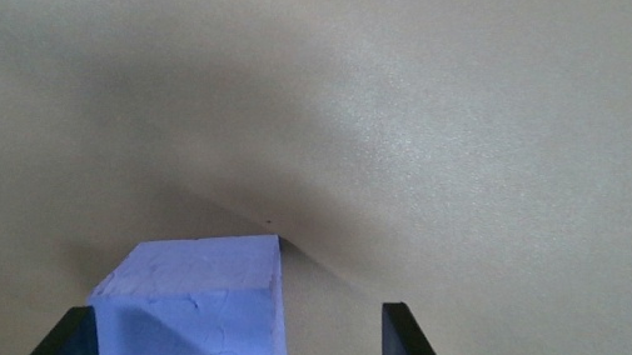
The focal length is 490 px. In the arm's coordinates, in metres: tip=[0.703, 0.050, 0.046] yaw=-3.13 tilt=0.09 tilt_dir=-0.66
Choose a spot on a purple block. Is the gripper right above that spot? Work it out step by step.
Purple block: at (195, 345)
Spot straight below the gripper: (241, 310)
Offset right in the image ~ -0.013 m
Offset up in the image ~ -0.007 m
Image right, in the arm's axes = (cos(yaw), sin(yaw)) = (cos(-3.13), sin(-3.13)) = (-1.000, -0.012)
Image up, in the arm's axes = (-sin(yaw), cos(yaw)) = (0.012, -1.000)
Move = offset right * image right + offset up * image up = -0.013 * (-1.000, -0.012) + (-0.007) * (0.012, -1.000) = (0.013, 0.007) m
Goal = tip + move = (0.703, 0.050) + (0.013, 0.007) = (0.716, 0.057) m
Length of the move = sqrt(0.013**2 + 0.007**2) = 0.015 m
Lined up (within 0.02 m)? 0.015 < 0.02, so yes
